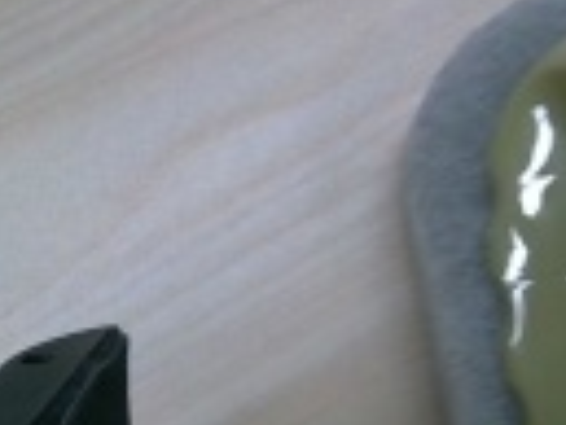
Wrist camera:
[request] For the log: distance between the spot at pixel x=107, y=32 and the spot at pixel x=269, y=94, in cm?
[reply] 3.0 cm
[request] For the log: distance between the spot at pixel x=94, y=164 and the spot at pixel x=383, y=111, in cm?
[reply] 5.2 cm
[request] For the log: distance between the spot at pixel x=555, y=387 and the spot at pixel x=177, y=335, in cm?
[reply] 6.6 cm
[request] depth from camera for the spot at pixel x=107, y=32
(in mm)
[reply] 175 mm
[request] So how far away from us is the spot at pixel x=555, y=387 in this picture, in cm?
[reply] 13.8 cm
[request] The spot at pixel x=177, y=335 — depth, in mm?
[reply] 167 mm
